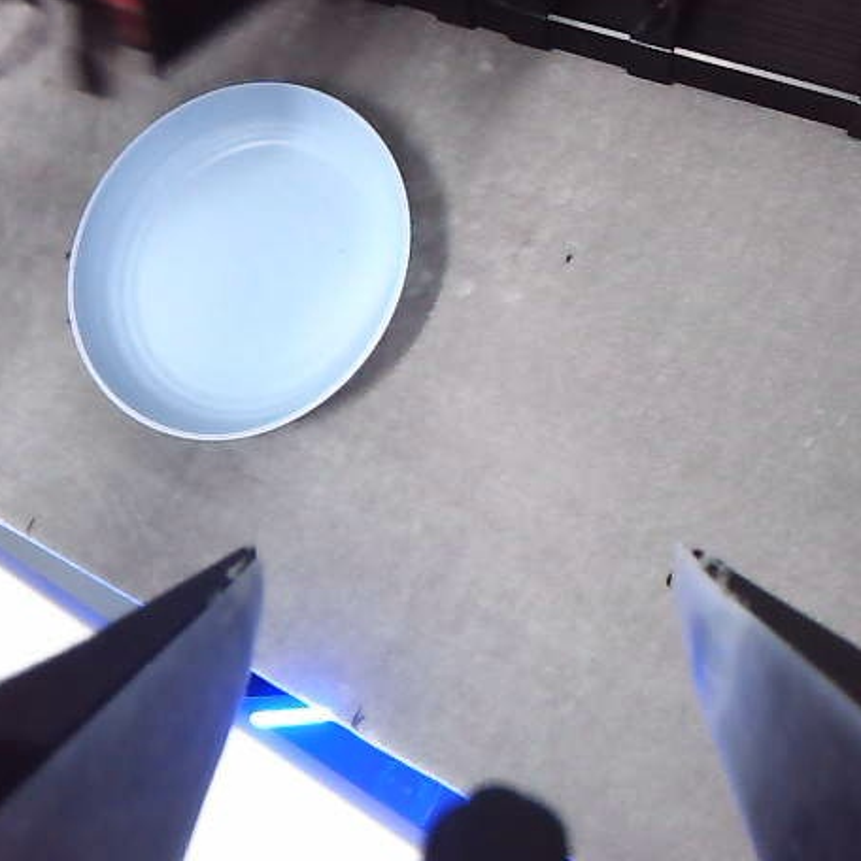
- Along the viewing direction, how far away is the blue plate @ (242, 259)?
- 18.8in
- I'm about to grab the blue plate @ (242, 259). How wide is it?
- 7.9in
